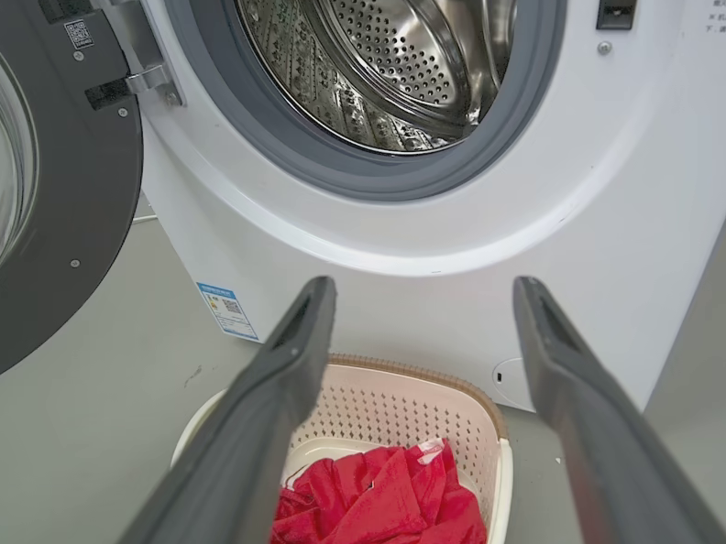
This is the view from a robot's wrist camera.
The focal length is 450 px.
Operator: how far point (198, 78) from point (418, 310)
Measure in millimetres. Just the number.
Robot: 326
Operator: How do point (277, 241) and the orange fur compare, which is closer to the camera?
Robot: not in frame
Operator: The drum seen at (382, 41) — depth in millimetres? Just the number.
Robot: 720
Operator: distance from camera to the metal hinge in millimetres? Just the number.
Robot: 439
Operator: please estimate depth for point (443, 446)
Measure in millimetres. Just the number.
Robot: 516
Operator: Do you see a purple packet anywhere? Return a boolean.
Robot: false
